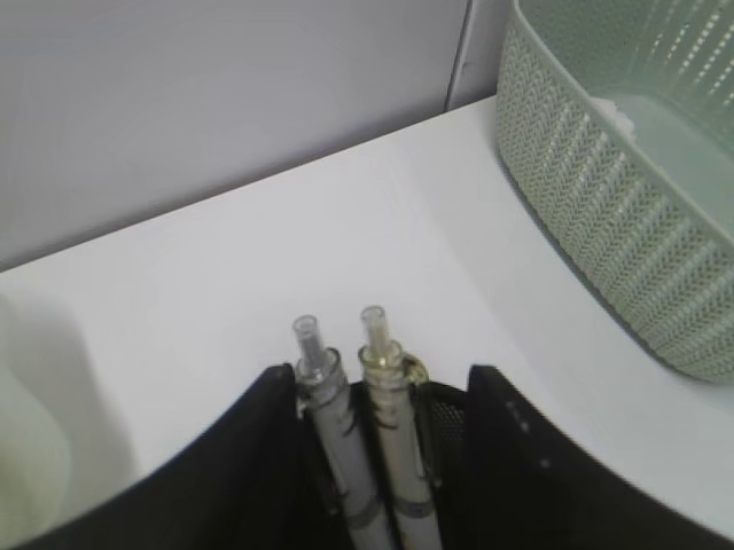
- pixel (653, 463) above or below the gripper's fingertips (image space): below
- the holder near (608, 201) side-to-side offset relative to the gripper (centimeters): right by 9.4
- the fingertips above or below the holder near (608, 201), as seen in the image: below
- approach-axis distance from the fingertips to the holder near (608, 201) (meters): 0.122
